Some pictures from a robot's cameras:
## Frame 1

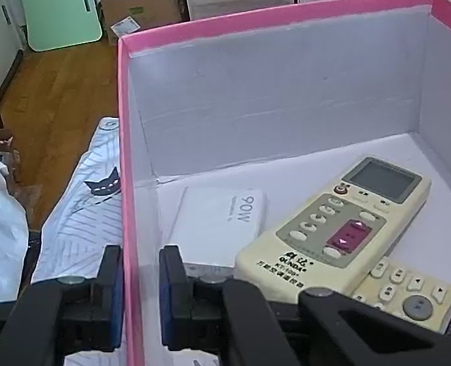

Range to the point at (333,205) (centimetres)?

about 25.4 centimeters

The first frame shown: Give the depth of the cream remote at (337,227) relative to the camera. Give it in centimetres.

about 24.1 centimeters

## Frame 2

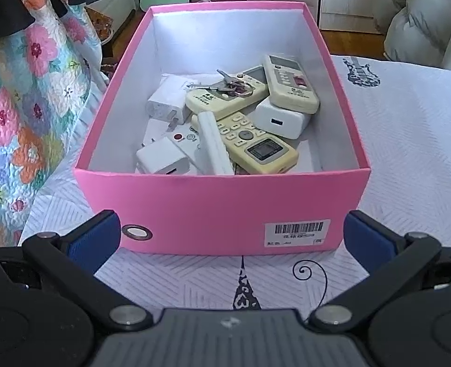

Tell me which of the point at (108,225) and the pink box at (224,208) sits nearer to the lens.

the point at (108,225)

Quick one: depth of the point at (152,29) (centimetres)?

about 41.4 centimeters

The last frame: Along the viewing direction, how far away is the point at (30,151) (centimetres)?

about 89.4 centimeters

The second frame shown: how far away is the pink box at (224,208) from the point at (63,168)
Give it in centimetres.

about 22.6 centimeters

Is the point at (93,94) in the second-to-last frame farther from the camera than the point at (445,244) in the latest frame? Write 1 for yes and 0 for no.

1

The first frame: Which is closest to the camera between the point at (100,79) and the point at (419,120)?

the point at (419,120)

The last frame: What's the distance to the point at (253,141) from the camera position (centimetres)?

about 36.5 centimeters

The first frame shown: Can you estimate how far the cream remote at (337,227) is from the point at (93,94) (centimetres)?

about 176.2 centimeters

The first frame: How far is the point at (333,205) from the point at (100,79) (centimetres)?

about 183.5 centimeters

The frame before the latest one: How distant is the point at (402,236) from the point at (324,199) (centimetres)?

about 5.7 centimeters

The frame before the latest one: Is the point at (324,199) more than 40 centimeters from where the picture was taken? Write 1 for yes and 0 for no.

0

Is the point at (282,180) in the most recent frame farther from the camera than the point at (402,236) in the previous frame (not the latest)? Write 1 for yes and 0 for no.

0

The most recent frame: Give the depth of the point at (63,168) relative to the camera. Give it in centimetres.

about 37.0 centimeters

